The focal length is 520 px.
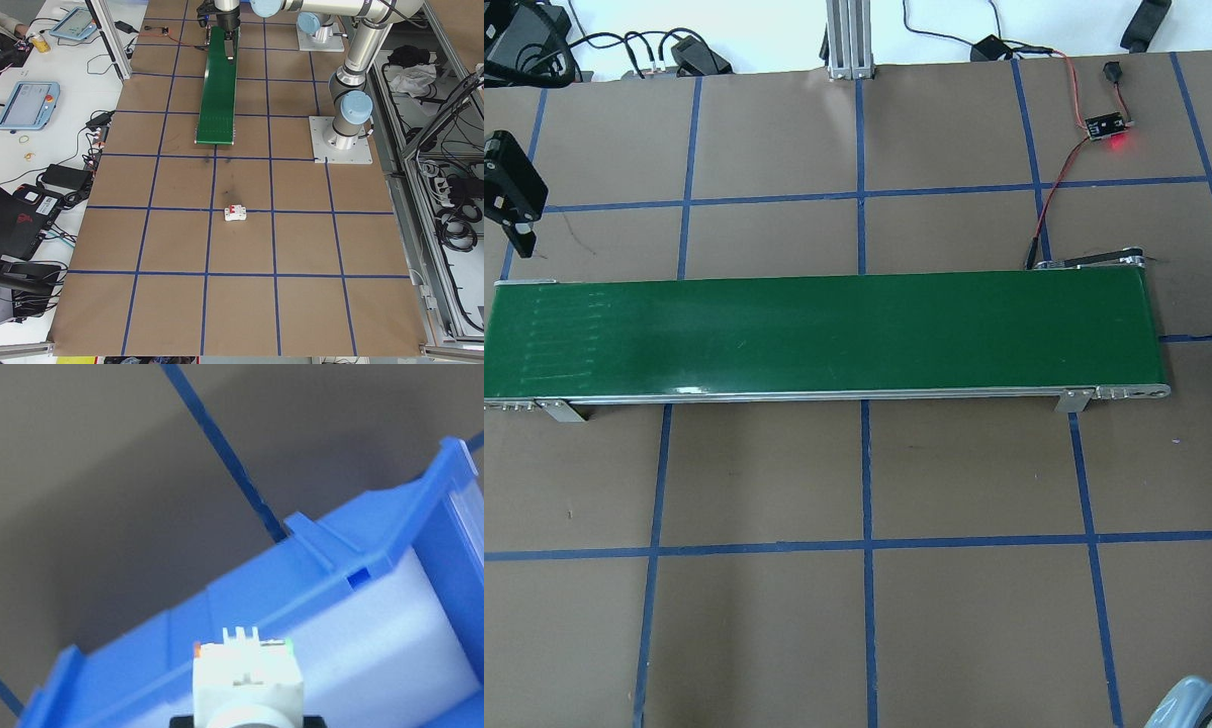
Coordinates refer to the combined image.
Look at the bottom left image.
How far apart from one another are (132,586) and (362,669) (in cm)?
18.4

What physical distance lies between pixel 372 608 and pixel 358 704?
0.247ft

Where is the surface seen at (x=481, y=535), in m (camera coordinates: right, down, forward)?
(0.144, -0.006, 0.321)

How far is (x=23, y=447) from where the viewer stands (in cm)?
34.2

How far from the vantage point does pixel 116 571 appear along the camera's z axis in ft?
1.219

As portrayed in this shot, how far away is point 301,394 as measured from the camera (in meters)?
0.359

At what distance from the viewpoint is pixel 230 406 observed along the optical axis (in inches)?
13.95

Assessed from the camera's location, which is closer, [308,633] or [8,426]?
[8,426]

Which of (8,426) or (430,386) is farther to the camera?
(430,386)

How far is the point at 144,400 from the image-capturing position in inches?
13.61

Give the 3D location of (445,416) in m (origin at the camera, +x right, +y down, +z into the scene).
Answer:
(0.144, -0.092, 0.377)

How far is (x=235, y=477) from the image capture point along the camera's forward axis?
36.7 centimetres

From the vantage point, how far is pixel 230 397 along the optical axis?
0.353 m

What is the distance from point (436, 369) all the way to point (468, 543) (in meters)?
0.128

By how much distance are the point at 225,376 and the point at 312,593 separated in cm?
17.0

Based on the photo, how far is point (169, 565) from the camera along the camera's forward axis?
1.232 ft

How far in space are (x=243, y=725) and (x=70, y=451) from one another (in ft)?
0.873

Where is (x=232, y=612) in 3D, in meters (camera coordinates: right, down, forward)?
(-0.006, 0.039, 0.305)

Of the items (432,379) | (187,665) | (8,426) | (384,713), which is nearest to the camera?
(187,665)

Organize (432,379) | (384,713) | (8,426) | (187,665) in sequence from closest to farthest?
(187,665) < (8,426) < (432,379) < (384,713)

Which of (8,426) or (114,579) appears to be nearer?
(8,426)

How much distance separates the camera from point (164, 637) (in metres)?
0.333

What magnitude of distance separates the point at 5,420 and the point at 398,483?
279 millimetres
